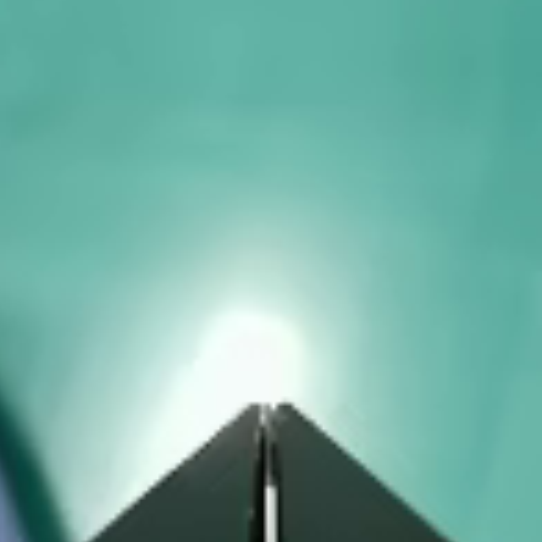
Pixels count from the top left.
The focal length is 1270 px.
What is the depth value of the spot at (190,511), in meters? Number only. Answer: 0.131
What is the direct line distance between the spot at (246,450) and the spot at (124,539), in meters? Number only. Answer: 0.029
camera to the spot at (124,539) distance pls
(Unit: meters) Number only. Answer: 0.123
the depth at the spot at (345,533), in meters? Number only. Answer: 0.129
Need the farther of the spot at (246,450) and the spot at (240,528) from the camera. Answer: spot at (246,450)
